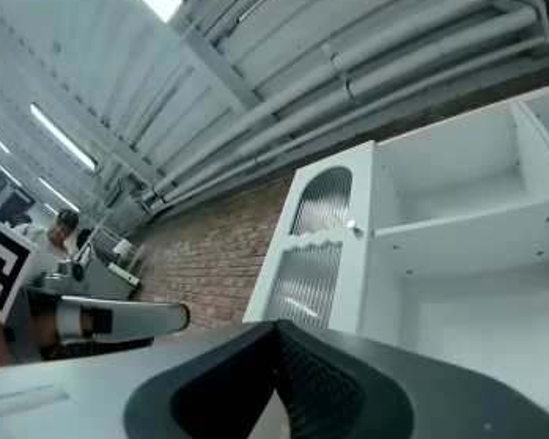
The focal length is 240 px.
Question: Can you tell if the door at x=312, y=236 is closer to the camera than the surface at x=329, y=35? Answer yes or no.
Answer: yes

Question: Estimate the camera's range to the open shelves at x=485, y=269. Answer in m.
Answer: I'd say 0.453 m.

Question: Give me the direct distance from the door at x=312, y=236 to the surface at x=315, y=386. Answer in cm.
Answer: Around 51.5 cm.

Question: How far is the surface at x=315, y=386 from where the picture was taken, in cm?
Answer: Roughly 8.0 cm.

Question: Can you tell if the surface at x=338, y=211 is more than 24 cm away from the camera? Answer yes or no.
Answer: yes

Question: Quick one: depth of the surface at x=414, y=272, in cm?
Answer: The camera is 55.3 cm from the surface at x=414, y=272.

